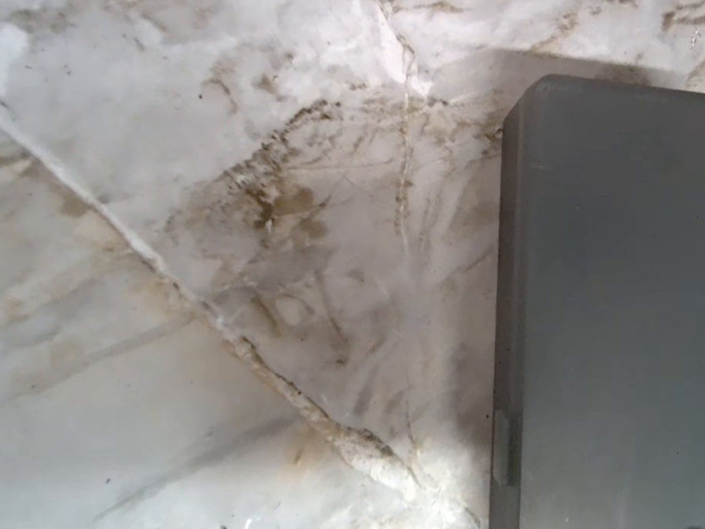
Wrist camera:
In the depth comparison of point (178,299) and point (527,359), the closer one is point (527,359).
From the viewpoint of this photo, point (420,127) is 15.9 cm away.
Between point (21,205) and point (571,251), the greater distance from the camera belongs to point (21,205).
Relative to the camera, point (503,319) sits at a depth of 14.7 cm.
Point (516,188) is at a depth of 13.7 cm.
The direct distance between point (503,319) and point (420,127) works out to 6.1 cm.
